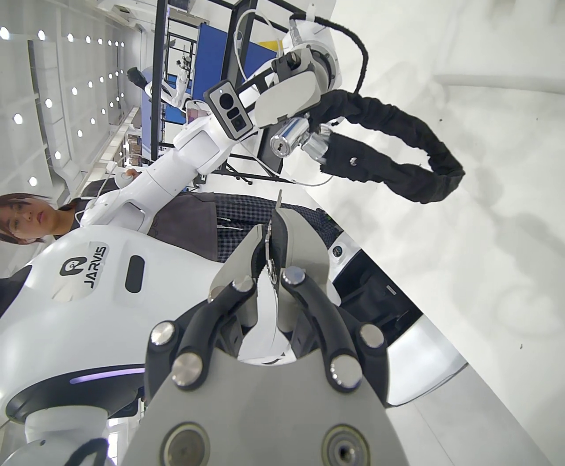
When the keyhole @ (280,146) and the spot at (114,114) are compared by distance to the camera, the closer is the keyhole @ (280,146).
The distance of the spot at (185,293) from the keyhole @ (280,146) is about 312 millimetres.
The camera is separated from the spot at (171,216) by 854 millimetres.
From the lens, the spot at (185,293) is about 363 millimetres away.
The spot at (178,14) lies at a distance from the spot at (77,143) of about 4027 millimetres.
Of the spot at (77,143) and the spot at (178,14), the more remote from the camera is the spot at (77,143).
